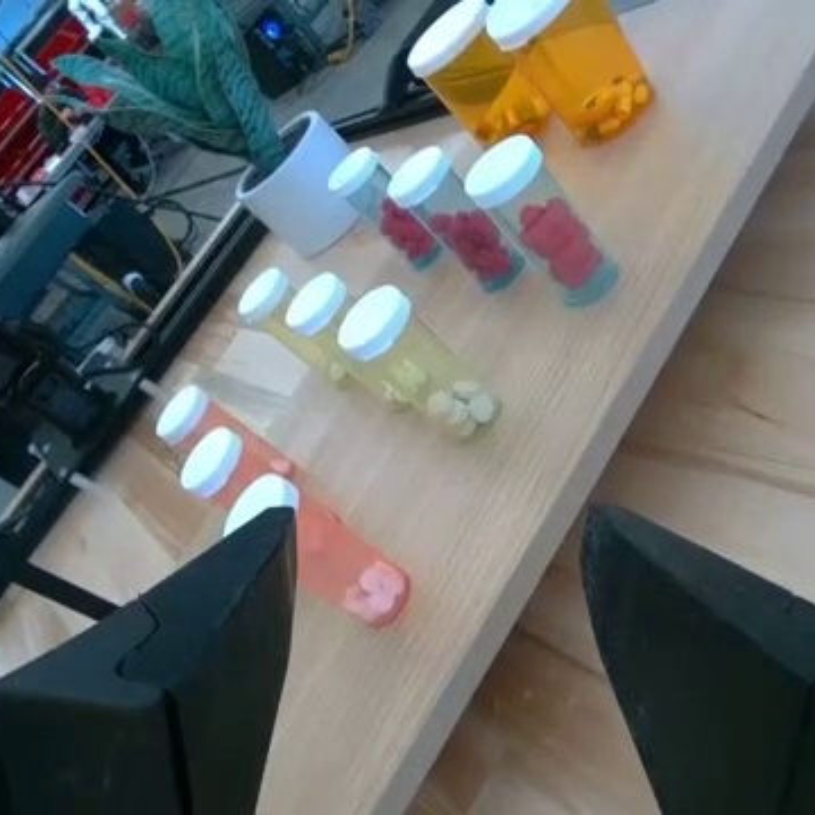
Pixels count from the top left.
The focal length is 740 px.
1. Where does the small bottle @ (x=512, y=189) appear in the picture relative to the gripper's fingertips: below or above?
above
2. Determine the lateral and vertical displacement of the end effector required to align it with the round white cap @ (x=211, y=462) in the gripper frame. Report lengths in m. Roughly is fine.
0.07 to the left; 0.05 down
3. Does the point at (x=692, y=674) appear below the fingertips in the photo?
yes
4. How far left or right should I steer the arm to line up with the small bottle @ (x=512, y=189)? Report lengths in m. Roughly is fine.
0.04 to the right
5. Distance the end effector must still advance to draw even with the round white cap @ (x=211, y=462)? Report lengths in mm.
145
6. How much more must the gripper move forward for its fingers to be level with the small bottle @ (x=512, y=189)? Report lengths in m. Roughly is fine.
0.16
